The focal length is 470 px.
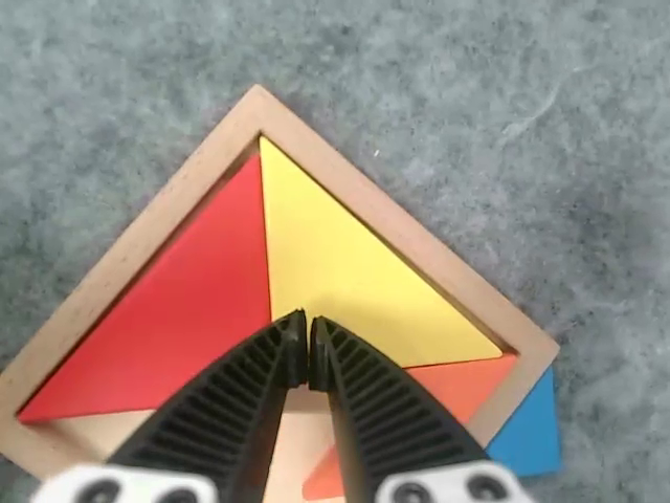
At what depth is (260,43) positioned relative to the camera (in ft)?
0.473

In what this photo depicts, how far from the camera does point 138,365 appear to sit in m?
0.131

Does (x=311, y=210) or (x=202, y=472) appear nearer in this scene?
(x=202, y=472)

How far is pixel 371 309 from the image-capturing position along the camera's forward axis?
0.455 ft

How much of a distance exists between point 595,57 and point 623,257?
0.216 feet

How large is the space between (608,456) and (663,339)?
43mm

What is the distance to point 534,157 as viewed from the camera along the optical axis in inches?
6.03

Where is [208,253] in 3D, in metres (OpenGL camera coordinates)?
(-0.034, -0.002, -0.133)

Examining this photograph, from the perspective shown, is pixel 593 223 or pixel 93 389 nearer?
pixel 93 389

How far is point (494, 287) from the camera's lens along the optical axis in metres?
0.152

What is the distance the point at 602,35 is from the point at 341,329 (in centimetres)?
12.9

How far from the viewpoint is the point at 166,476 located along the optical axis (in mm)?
73

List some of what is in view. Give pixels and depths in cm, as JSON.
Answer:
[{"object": "yellow triangle", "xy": [345, 272], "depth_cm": 13.8}, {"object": "red triangle", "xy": [168, 325], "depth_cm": 13.2}, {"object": "tray", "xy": [136, 252], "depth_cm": 13.2}]

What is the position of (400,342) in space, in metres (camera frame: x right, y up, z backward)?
(0.021, -0.028, -0.140)

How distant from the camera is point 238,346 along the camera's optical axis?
0.354ft

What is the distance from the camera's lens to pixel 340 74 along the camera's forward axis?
0.480 ft

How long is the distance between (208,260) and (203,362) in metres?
0.028

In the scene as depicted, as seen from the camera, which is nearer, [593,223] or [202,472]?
[202,472]
